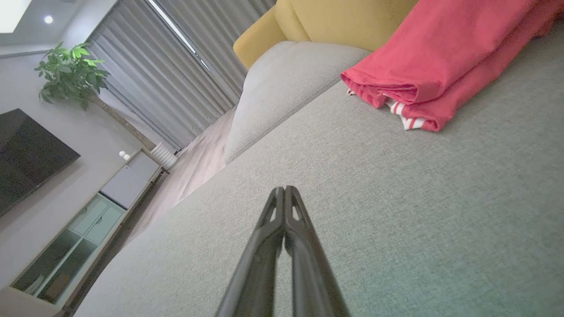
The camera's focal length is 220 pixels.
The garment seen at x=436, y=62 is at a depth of 0.199 m.
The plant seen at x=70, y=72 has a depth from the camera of 2.370 m.
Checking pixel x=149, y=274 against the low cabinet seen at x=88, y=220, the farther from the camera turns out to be the low cabinet seen at x=88, y=220.
